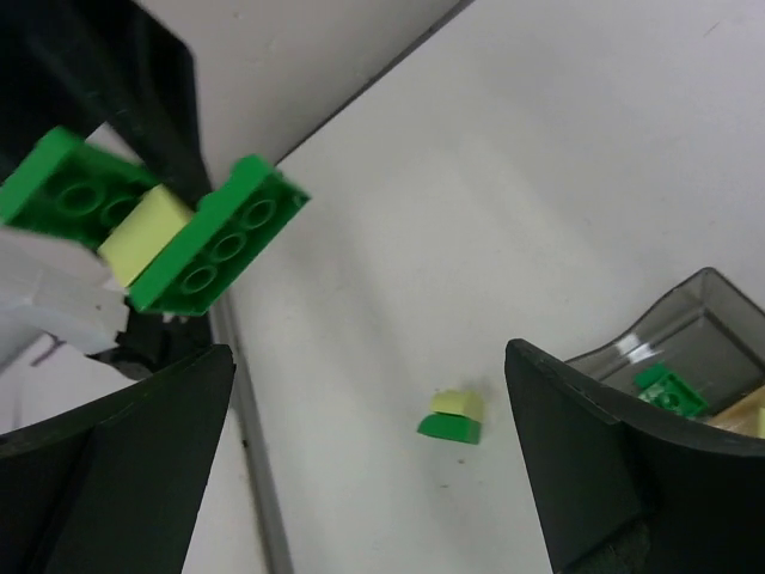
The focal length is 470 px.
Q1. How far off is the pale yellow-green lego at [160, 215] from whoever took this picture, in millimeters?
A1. About 155 millimeters.

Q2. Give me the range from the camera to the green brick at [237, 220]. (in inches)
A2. About 6.3 inches.

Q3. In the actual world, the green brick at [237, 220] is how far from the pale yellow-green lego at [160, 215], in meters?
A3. About 0.024 meters.

